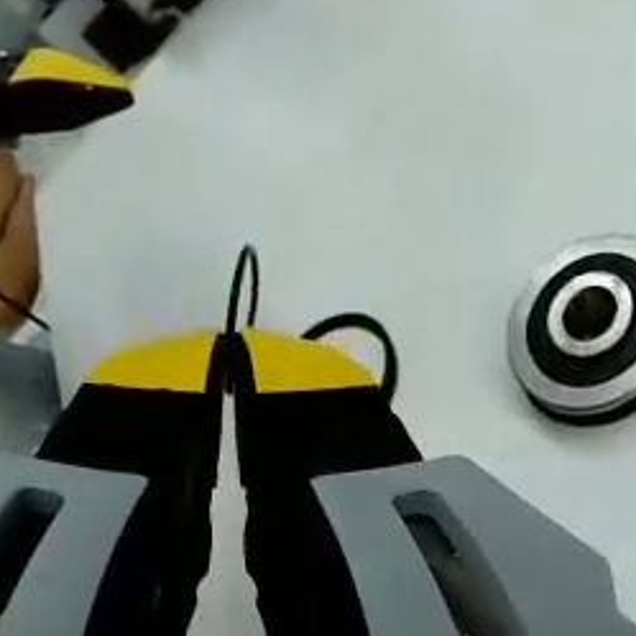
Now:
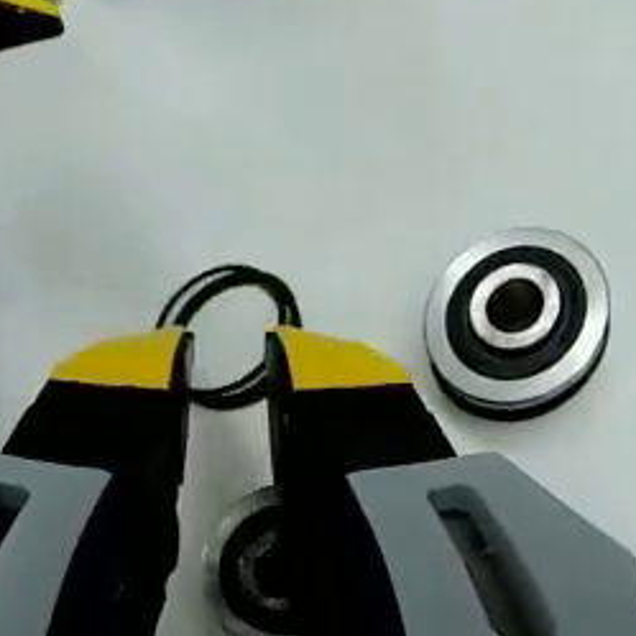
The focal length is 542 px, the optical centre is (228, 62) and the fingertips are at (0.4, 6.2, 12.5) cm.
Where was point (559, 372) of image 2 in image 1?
out of view
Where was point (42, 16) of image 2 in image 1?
[109, 90]
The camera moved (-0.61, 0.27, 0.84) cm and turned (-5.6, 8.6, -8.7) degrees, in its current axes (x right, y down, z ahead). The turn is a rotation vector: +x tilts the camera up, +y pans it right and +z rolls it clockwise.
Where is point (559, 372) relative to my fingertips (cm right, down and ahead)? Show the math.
In image 1: out of view, so can't triangulate
Estimated depth: about 7.8 cm
Right of the camera: about 6.5 cm
Down from the camera: about 6.1 cm
Offset = (right, down, depth) - fingertips = (6.5, 6.1, 7.8) - (0.4, 6.2, 12.5) = (6.1, -0.1, -4.7) cm
Between the fingers? no
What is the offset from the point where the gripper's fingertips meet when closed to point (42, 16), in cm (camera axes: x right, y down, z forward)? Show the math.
In image 1: (109, 90)
Lens distortion: too large to triangulate
Estimated depth: about 17.1 cm
Right of the camera: about -6.1 cm
Down from the camera: about -1.5 cm
Offset = (right, down, depth) - fingertips = (-6.1, -1.5, 17.1) - (0.4, 6.2, 12.5) = (-6.5, -7.7, 4.6) cm
Between the fingers? no
